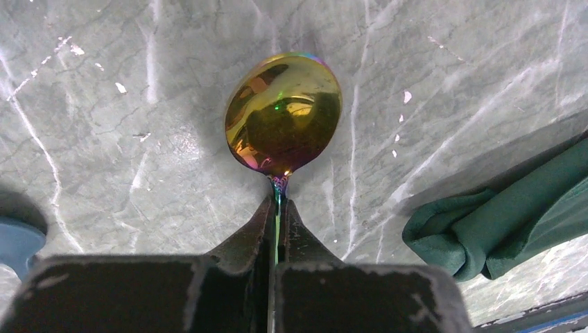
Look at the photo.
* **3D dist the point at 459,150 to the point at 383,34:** 7.8 cm
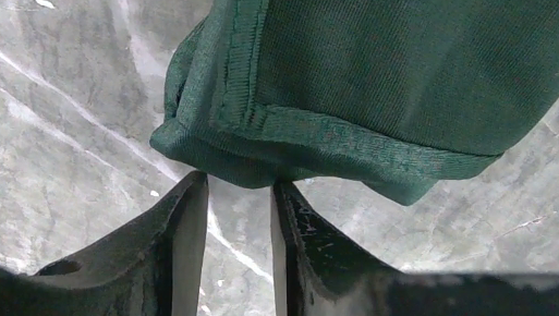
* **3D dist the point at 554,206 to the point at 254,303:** 11.3 cm
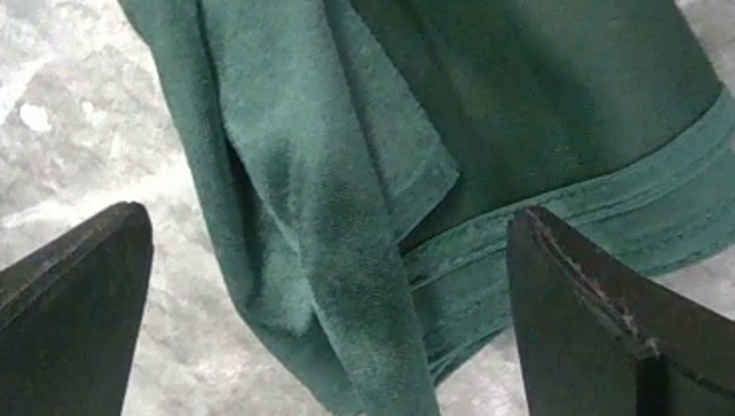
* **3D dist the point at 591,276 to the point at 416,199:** 7.8 cm
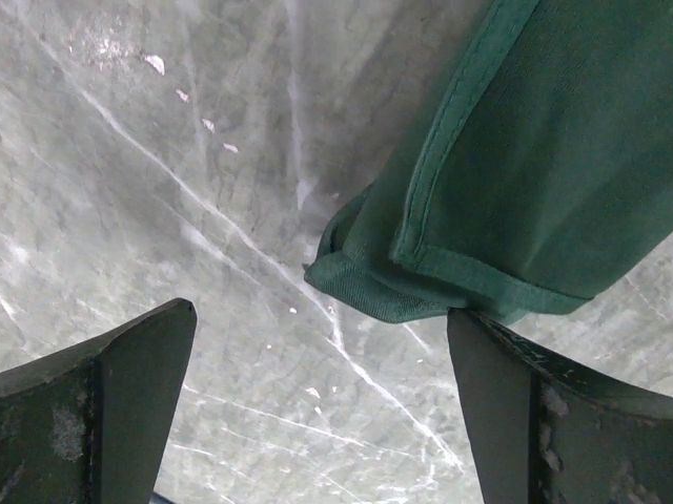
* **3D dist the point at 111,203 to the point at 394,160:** 9.5 cm
